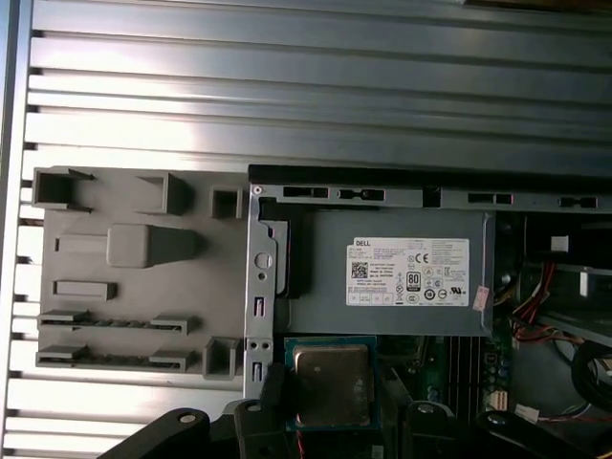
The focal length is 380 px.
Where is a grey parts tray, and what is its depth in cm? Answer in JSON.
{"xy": [143, 294], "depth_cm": 38.5}
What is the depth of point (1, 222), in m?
0.393
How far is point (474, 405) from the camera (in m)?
0.373
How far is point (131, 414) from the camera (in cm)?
39.2
